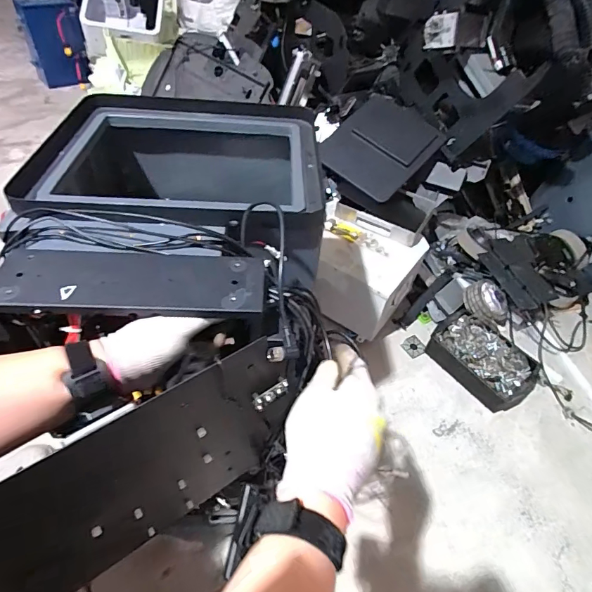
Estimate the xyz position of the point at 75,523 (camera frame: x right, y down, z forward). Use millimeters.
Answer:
(-202, 209, 381)

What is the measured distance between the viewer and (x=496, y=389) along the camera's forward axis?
1.01 meters

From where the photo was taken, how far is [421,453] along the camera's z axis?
37.07 inches

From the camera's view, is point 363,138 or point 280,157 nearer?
point 280,157

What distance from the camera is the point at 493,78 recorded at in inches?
49.90

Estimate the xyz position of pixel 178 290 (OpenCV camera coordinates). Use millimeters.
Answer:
(-116, -6, 413)

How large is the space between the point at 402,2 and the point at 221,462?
5.094ft

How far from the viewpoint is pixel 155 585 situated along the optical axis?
2.486 ft

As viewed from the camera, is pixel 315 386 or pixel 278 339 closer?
pixel 315 386

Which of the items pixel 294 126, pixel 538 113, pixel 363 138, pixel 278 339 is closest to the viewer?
pixel 278 339

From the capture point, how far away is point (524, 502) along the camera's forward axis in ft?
2.90

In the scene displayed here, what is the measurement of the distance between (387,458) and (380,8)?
4.673 feet

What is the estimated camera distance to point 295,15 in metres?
1.63

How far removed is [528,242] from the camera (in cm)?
132.3

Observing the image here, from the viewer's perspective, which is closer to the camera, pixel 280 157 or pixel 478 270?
pixel 280 157

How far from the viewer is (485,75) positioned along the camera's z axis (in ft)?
4.20

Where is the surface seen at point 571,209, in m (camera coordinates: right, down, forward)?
(0.896, -0.282, 1.347)

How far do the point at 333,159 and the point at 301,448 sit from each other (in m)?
1.05

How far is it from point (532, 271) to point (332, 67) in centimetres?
99.4

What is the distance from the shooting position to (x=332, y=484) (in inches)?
12.09

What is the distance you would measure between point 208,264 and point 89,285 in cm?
11.8

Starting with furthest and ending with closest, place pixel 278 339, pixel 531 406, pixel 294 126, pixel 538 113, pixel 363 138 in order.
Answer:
pixel 538 113
pixel 363 138
pixel 531 406
pixel 294 126
pixel 278 339

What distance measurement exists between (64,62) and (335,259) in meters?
2.21
